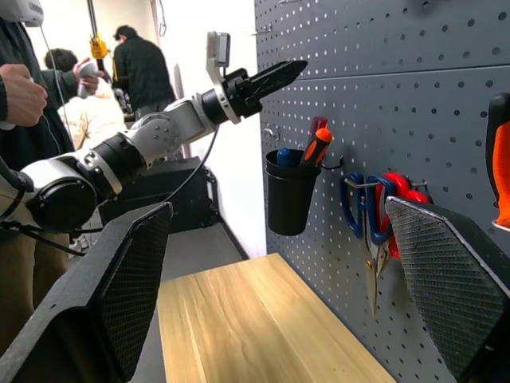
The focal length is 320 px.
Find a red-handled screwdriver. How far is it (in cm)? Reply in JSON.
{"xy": [314, 155], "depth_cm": 40.8}
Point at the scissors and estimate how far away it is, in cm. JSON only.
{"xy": [367, 205], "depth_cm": 33.2}
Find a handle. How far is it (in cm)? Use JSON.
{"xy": [356, 177], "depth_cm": 36.6}
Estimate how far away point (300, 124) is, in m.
0.550
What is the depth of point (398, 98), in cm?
33.2
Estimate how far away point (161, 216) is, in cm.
8.9
